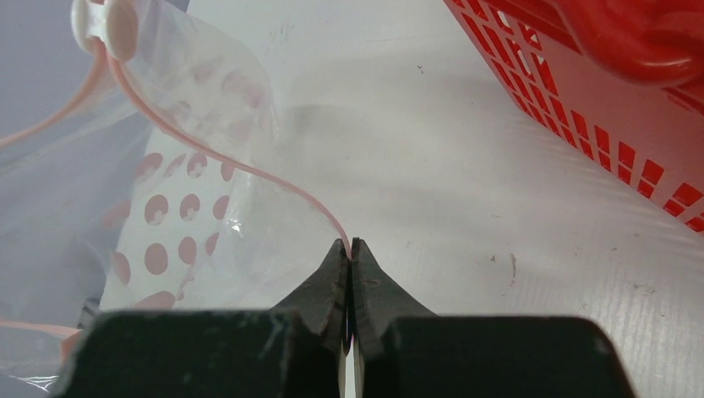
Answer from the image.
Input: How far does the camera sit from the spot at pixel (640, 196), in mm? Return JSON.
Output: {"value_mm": 260}
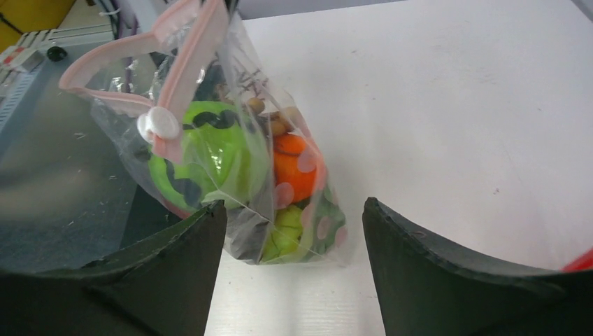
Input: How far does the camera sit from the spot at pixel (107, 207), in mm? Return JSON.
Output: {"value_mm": 477}
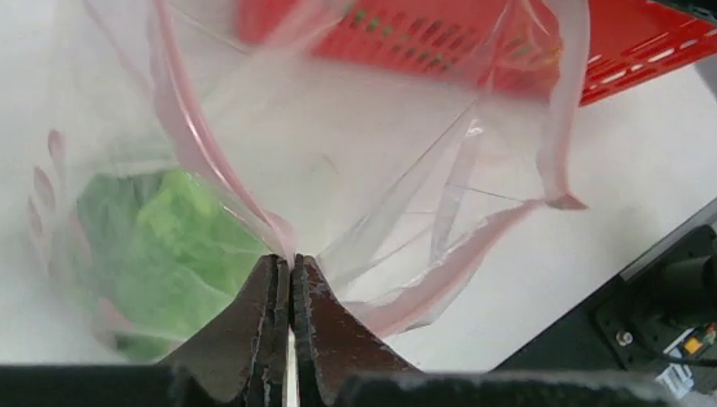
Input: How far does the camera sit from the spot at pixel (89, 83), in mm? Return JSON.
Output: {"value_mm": 450}
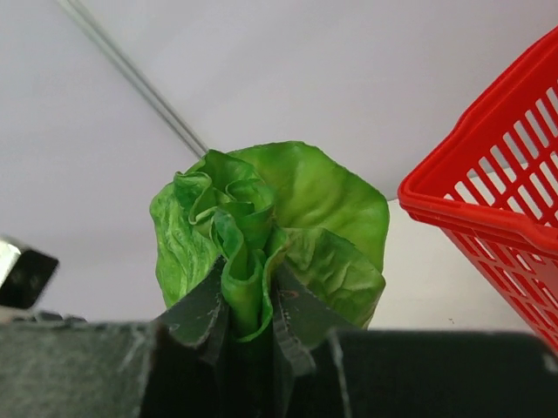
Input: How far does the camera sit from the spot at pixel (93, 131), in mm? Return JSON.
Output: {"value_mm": 773}
